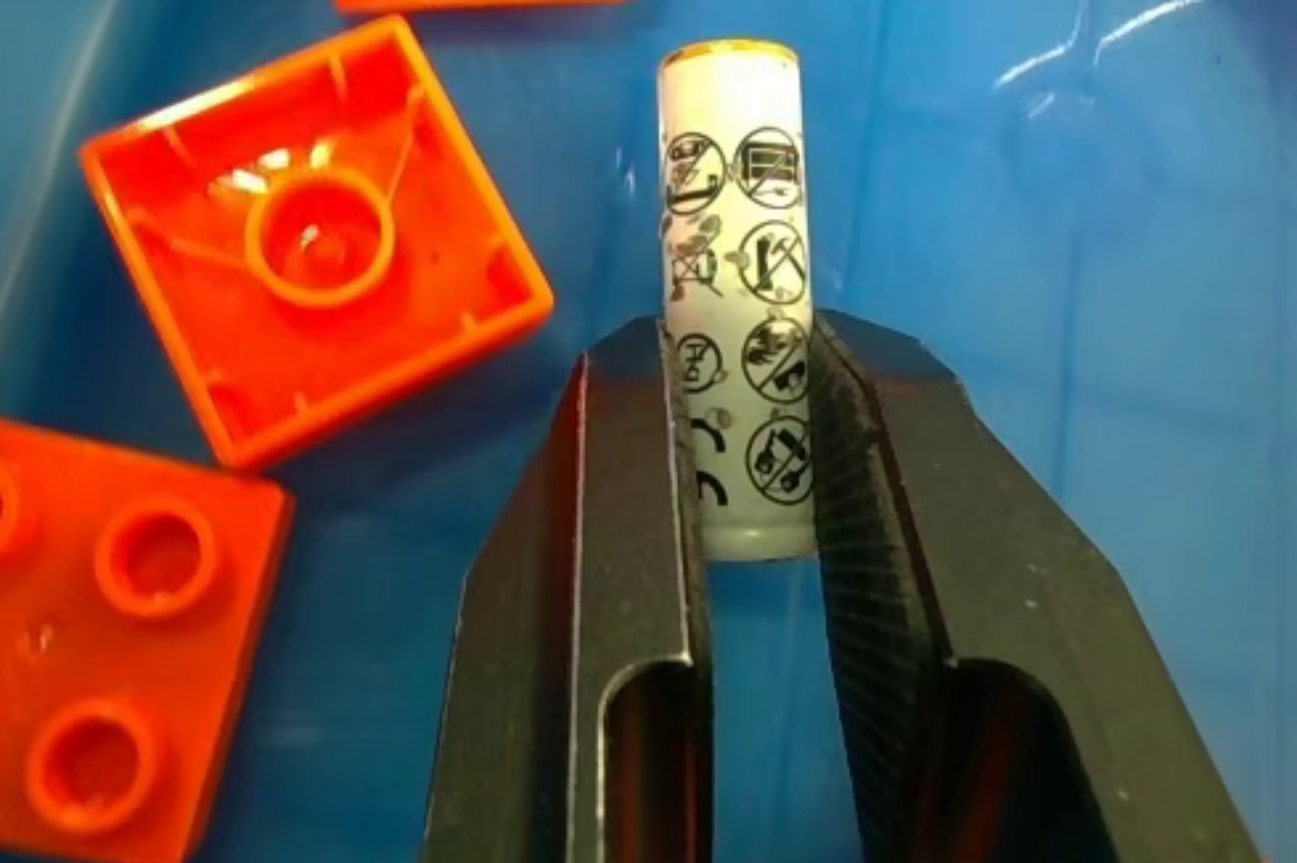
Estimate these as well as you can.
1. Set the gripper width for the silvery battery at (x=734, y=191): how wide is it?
Approx. 14 mm
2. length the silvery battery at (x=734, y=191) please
Approx. 51 mm
